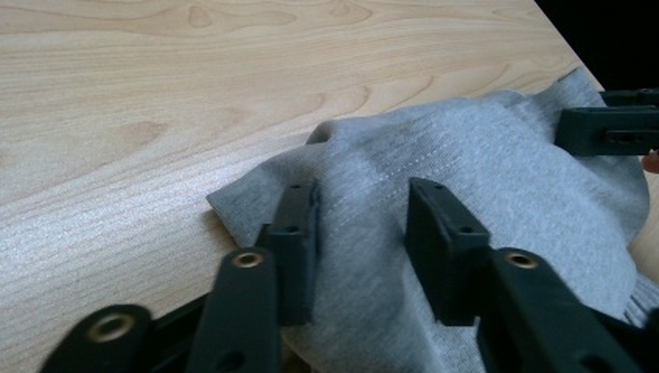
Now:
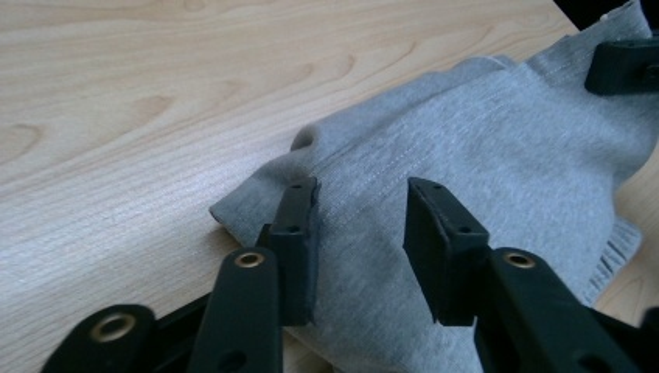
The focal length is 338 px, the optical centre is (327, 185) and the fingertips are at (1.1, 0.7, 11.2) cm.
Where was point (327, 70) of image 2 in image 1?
[340, 101]
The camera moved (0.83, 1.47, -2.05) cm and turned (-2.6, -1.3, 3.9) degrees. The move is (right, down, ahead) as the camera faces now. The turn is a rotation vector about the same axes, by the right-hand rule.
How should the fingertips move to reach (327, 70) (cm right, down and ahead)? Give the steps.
Same point in image 1: (340, 101)
Lens distortion: small
Without the rotation = (340, 101) rotated by (2.6, 1.3, -3.9) degrees = (342, 83)
Disparity in x = 342 - 327 = 15 px
Pixels from centre = 342 - 327 = 15 px
Depth = (focal length * move right - pixels from centre * move ahead) / disparity = (338 * 0.83 - 15 * (-2.05)) / 15 = (280.54 - (-30.75)) / 15 = 311.29 / 15 = 20.8 cm
Right of the camera = (x - centre x) * depth / focal length = (327 - 327) * 20.8 / 338 = 0.0 cm
Down from the camera = (y - centre y) * depth / focal length = (70 - 185) * 20.8 / 338 = -7.1 cm
From the fingertips = (right, down, depth) - fingertips = (0.0, -7.1, 20.8) - (1.1, 0.7, 11.2) = (-1.1, -7.8, 9.6) cm
Between the fingers? no
